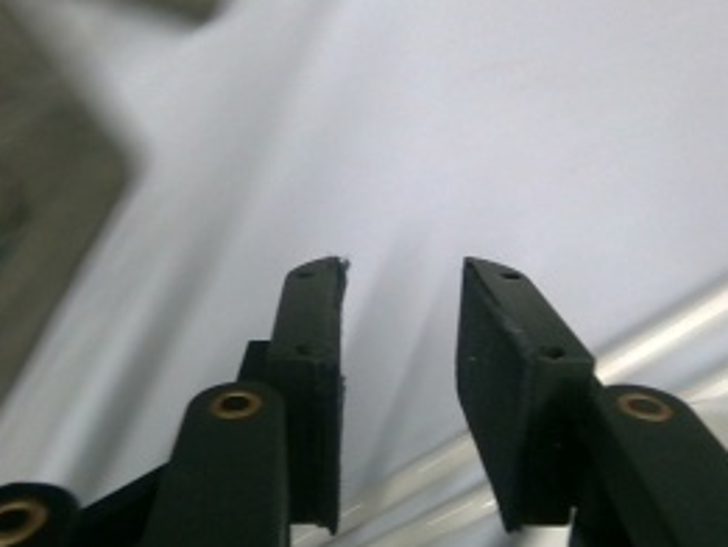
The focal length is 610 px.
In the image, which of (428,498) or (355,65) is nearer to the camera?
(428,498)

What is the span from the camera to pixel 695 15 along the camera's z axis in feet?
0.545

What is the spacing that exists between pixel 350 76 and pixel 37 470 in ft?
0.417

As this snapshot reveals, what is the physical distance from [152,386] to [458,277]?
7.9 cm

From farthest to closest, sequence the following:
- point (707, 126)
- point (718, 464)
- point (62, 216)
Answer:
point (707, 126), point (62, 216), point (718, 464)

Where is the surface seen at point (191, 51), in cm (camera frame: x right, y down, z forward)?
(-5.0, -6.4, 17.1)

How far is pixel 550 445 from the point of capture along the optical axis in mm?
69

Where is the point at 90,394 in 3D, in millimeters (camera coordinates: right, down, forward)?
(-66, 29, 144)

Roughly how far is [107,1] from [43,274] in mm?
92

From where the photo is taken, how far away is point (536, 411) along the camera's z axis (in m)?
0.068

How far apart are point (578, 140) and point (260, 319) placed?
0.093m

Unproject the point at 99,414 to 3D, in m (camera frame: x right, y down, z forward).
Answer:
(-0.064, 0.034, 0.143)

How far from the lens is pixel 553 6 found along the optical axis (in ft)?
0.555

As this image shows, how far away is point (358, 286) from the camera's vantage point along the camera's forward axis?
0.489ft

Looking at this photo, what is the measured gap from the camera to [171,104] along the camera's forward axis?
0.166 metres

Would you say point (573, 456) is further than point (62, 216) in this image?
No

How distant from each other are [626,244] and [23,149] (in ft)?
0.444

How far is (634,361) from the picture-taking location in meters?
0.140

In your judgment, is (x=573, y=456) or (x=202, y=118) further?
(x=202, y=118)

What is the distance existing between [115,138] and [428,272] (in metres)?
0.081

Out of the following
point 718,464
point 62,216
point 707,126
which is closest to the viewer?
point 718,464

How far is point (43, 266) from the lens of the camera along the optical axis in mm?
134

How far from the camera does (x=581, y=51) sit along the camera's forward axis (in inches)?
6.48
